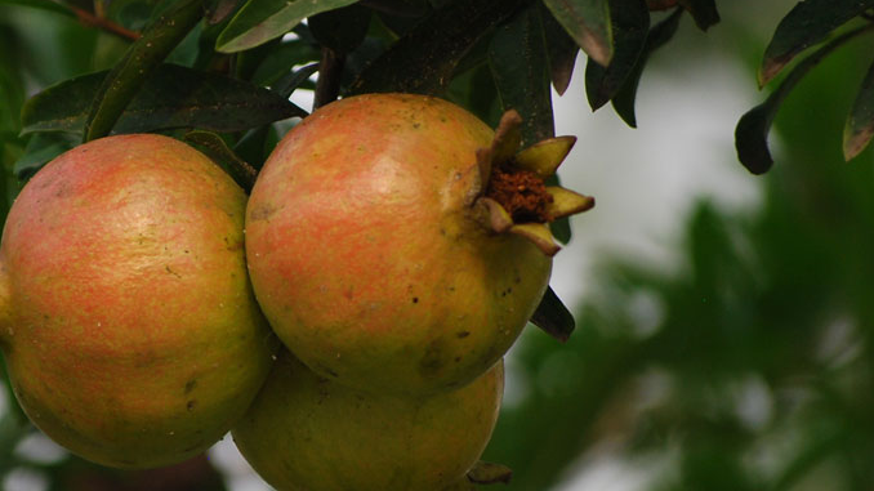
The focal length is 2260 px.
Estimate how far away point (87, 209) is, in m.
0.46
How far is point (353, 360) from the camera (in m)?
0.44
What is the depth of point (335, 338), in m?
0.44
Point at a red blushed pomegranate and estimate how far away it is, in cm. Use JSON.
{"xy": [115, 302], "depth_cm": 45.3}
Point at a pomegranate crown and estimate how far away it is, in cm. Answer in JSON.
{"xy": [524, 184], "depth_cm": 44.4}
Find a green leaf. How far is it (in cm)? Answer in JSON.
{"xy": [163, 105], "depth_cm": 50.6}
